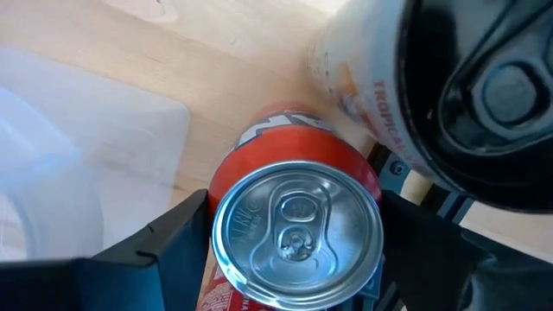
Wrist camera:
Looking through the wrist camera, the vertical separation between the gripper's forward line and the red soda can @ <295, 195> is 14 mm up.
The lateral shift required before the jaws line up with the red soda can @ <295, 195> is 5 mm to the left.
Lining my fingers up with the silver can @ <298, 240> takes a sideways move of 3 mm to the left.
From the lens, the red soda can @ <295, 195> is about 85 mm away.
